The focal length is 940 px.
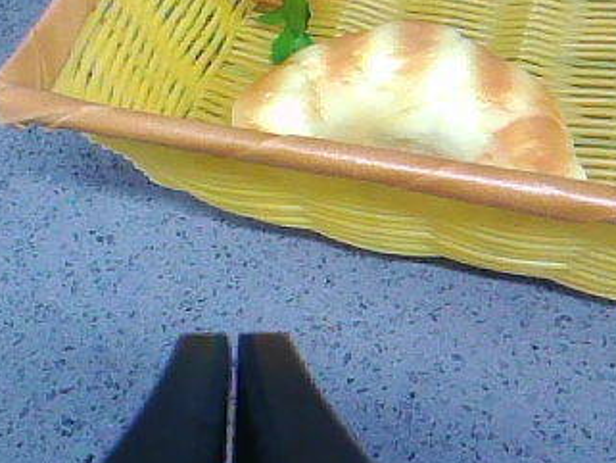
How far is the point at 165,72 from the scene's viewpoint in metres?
0.326

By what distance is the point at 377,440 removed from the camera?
0.903ft

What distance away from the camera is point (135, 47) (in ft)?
1.015

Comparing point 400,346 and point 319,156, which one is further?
point 400,346

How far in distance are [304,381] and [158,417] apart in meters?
0.017

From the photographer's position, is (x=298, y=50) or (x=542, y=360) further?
(x=298, y=50)

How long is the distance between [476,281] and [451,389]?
1.58 inches

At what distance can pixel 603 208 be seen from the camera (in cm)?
22.7

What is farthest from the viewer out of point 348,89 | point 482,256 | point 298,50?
point 298,50

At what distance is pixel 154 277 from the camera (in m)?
0.312

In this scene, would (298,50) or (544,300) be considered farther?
(298,50)

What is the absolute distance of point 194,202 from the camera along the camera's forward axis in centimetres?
33.3

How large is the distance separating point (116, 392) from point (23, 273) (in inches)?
2.28

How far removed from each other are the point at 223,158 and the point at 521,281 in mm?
113

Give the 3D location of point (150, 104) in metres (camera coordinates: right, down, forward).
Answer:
(-0.053, -0.043, 0.316)

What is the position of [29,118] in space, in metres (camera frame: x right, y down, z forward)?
(-0.076, -0.031, 0.251)

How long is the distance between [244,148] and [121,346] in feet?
0.290

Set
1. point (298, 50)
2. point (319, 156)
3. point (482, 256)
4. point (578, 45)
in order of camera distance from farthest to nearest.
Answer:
point (578, 45) → point (298, 50) → point (482, 256) → point (319, 156)

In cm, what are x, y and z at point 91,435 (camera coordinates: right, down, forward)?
(-6.3, 5.9, 27.7)

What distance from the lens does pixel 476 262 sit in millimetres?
289

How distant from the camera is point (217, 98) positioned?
1.135 feet

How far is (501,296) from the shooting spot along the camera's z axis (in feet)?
1.002

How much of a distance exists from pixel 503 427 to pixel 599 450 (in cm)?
2.6
